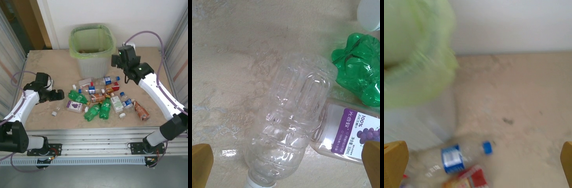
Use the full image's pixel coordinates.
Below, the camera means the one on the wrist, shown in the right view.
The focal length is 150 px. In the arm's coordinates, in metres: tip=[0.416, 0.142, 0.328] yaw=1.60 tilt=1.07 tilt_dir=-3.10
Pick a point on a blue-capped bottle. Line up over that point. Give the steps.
Blue-capped bottle: at (452, 158)
Where the gripper would land: (488, 183)
Gap right in the image ≈ -0.077 m
Gap up in the image ≈ 0.045 m
Image right, in the arm's axes = (cos(yaw), sin(yaw)) = (cos(1.60), sin(1.60)) = (-0.029, 1.000)
Image up, in the arm's axes = (-sin(yaw), cos(yaw)) = (-1.000, -0.029)
Move = gap right × image right + gap up × image up = -0.077 × (-0.029, 1.000) + 0.045 × (-1.000, -0.029) = (-0.043, -0.078) m
New position = tip + move = (0.416, 0.142) + (-0.043, -0.078) = (0.373, 0.064) m
Distance to move = √((-0.043)² + (-0.078)²) = 0.089 m
Lined up already (within 0.02 m)? 0.089 ≥ 0.02, so no
